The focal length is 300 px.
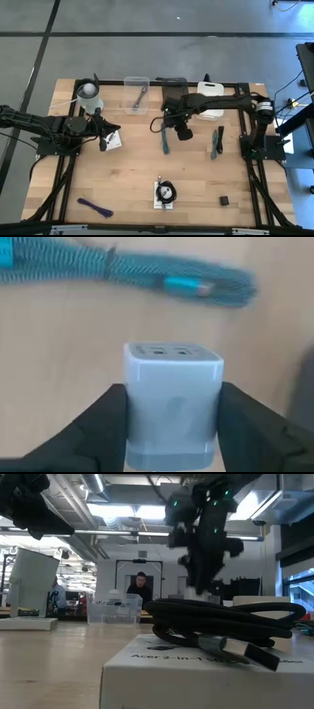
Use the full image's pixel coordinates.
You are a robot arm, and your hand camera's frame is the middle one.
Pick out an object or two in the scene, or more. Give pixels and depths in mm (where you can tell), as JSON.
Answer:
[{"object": "small white-grey plug-in charger block", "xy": [174, 411], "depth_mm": 96}, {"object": "teal braided cable", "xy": [103, 262]}]

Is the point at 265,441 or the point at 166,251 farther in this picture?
the point at 166,251

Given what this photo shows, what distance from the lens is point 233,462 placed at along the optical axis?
8.3cm

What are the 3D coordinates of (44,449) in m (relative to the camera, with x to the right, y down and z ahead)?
(-0.023, 0.020, 0.062)

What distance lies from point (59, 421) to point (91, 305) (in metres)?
0.07

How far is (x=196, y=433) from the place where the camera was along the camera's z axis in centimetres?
9.8

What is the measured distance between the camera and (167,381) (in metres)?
0.09

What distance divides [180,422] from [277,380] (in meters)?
0.12

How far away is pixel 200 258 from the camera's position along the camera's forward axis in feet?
0.58

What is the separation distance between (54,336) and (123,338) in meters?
0.04

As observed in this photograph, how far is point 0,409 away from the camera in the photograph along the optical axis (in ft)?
0.58

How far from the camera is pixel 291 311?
0.19m

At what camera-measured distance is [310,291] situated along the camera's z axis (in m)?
0.19

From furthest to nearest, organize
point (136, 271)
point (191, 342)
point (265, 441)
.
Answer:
point (191, 342), point (136, 271), point (265, 441)

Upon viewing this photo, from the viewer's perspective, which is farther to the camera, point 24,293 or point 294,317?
point 294,317

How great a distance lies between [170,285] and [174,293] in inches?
0.63

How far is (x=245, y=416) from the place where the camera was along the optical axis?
8.1 cm

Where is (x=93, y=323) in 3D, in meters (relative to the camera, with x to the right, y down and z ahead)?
(-0.037, -0.018, 0.176)
